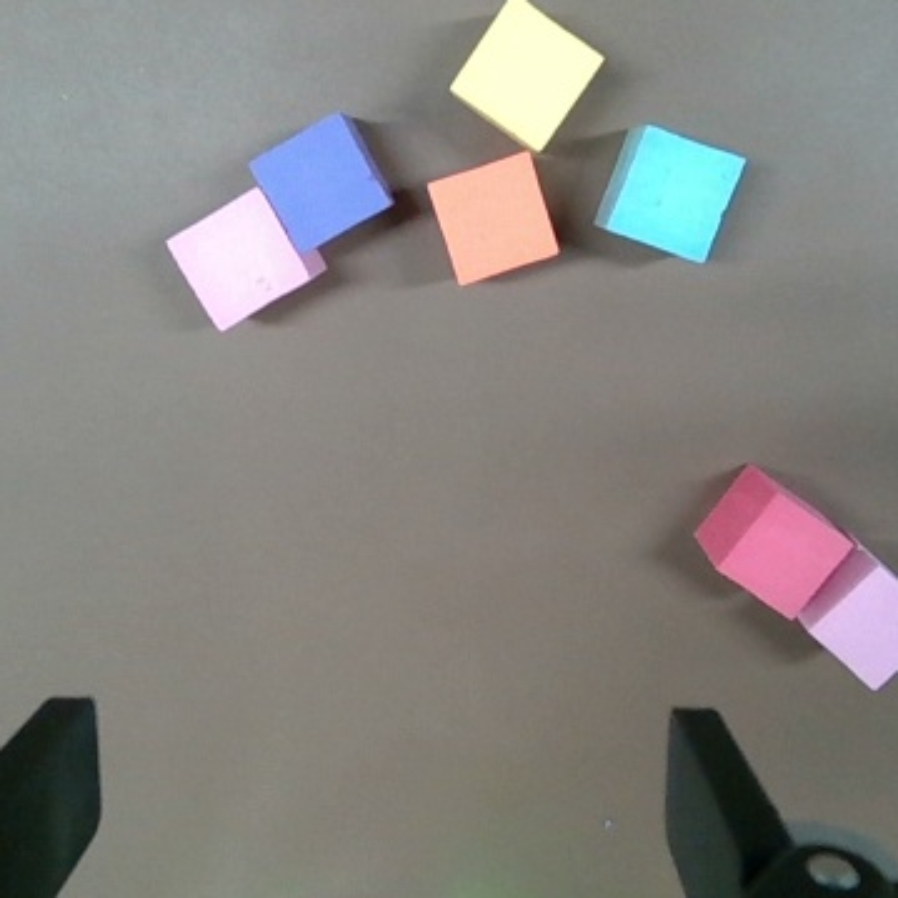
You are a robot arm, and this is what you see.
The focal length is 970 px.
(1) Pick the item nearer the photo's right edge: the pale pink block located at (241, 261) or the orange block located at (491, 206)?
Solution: The orange block.
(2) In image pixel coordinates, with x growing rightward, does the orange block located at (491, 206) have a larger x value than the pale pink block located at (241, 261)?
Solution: Yes.
